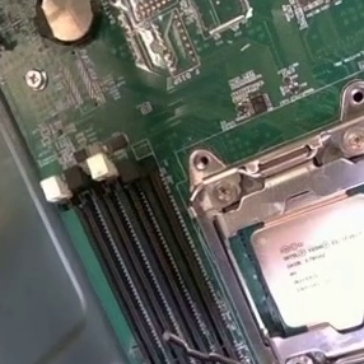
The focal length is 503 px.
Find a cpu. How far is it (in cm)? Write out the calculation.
Position in the image: (328, 260)
Edge pixels: (307, 208), (352, 326)
Span in pixels = sqrt((352 - 307)^2 + (326 - 208)^2) = 126 px
True span: about 4.5 cm
Distance = focal length * true span / span in pixels = 503 * 4.5 / 126 = 18.0 cm
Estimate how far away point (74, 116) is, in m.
0.190
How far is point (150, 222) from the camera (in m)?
0.190
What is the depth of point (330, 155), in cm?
16.5
